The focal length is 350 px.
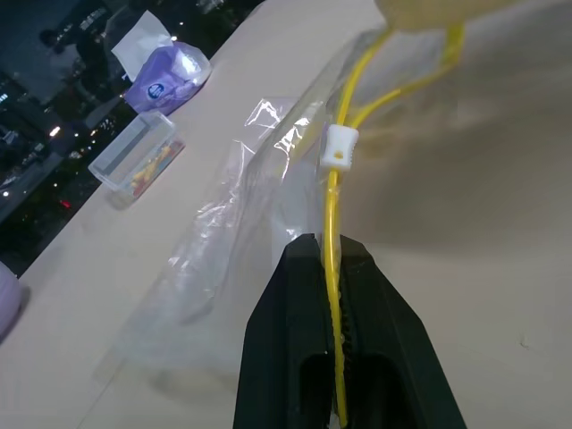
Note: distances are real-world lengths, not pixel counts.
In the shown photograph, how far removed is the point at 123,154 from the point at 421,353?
45.8 cm

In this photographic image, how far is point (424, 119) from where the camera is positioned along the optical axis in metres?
0.18

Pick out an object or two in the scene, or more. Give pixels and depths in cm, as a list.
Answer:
- small white slider (341,146): 8.1 cm

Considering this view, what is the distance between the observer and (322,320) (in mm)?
63

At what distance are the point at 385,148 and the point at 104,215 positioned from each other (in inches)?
16.00

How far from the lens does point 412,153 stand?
6.88 inches

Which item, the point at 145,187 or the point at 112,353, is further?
the point at 145,187

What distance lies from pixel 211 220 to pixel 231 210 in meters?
0.02

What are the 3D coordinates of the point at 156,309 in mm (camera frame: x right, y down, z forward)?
(-80, 58, 224)

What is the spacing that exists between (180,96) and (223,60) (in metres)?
0.12

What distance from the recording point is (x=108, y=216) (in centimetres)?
45.5

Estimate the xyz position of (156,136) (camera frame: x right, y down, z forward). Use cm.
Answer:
(-15.5, -10.1, 43.4)

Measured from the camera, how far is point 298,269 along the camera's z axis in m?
0.07

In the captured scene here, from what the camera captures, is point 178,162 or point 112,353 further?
point 178,162

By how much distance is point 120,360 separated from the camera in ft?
0.72

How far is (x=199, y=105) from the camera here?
1.699 feet

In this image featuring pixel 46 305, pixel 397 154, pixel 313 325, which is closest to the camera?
pixel 313 325

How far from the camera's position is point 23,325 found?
1.247ft
